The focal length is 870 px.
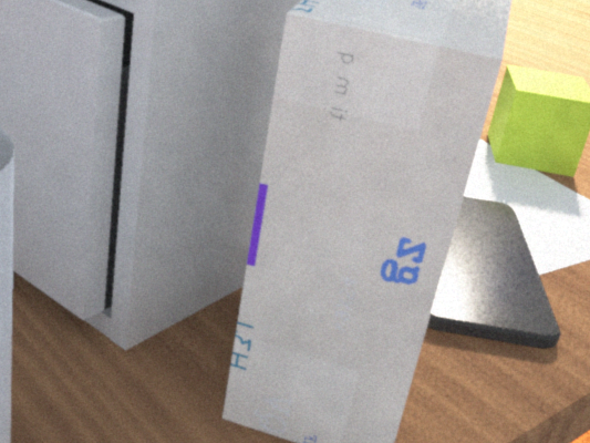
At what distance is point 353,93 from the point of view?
0.28 m

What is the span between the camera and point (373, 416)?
1.093ft

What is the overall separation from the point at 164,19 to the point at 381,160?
0.10 m

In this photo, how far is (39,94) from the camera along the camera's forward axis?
345mm

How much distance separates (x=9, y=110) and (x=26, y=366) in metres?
0.11

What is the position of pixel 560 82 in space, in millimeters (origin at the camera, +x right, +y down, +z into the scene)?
(192, -101, 639)

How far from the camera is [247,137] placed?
38.8 cm

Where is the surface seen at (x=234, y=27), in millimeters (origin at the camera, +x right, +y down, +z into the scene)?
(-25, -79, 348)

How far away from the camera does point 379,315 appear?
31.3 cm

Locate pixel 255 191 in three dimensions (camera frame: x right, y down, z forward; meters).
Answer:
(-0.019, -0.015, 0.412)

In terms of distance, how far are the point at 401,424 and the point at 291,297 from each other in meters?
0.09

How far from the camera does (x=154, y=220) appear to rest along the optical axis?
1.176 ft

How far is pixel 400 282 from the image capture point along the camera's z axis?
1.001ft

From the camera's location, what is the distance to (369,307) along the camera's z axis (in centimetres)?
31.2

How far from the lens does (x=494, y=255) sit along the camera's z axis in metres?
0.49
